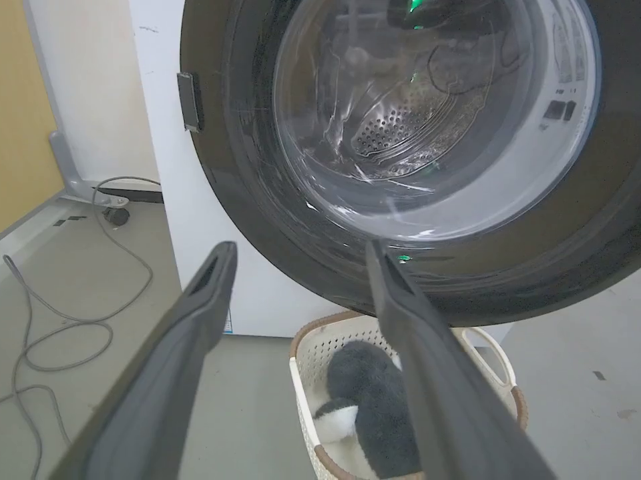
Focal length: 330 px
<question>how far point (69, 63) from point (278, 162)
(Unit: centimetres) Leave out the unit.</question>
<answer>84</answer>
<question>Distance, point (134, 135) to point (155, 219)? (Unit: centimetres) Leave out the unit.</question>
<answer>26</answer>
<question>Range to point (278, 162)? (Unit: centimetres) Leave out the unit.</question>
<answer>43</answer>
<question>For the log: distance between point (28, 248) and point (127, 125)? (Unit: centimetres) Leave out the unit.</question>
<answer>44</answer>
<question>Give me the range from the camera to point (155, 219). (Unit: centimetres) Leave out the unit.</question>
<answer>101</answer>
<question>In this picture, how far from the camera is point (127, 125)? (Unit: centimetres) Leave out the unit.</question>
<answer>94</answer>
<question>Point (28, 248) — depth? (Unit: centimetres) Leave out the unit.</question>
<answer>86</answer>
